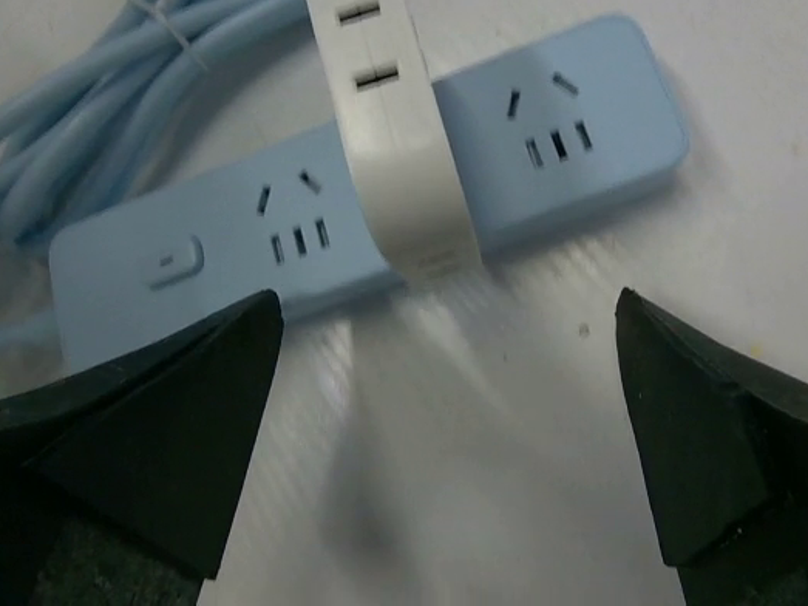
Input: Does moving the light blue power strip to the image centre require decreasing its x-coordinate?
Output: Yes.
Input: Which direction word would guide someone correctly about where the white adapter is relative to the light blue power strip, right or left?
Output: Left.
